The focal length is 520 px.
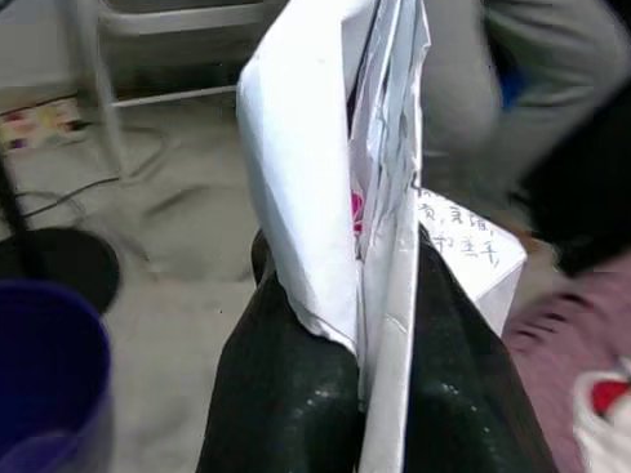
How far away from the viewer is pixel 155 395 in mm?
872

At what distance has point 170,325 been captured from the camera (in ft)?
3.113

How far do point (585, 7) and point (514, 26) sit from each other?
0.366 ft

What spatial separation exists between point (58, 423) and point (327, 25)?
90.2cm

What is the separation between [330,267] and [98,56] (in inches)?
47.15

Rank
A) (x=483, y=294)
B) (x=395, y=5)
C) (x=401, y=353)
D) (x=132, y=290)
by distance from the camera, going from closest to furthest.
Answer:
(x=401, y=353)
(x=395, y=5)
(x=483, y=294)
(x=132, y=290)

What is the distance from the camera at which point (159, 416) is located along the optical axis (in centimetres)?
85.3

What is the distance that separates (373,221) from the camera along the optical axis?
7.1 centimetres

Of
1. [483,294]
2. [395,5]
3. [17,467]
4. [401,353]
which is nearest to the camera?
[401,353]

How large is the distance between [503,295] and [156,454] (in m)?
0.829

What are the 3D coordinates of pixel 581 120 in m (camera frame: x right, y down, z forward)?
(0.464, -0.203, 0.921)

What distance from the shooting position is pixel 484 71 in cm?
72.1

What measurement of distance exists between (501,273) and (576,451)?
343mm

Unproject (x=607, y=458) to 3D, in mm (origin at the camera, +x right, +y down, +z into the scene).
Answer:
(206, 156, 387)

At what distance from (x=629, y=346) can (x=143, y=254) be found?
85.5 centimetres

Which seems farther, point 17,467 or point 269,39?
point 17,467

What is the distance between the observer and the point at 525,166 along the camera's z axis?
38.28 inches

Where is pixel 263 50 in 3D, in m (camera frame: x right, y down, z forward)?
(-0.006, -0.021, 0.059)

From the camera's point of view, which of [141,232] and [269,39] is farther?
[141,232]

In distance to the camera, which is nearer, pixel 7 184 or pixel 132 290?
pixel 7 184

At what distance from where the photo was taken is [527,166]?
0.974 meters

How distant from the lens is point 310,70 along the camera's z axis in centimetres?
6.1

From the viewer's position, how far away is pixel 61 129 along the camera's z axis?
4.256 ft
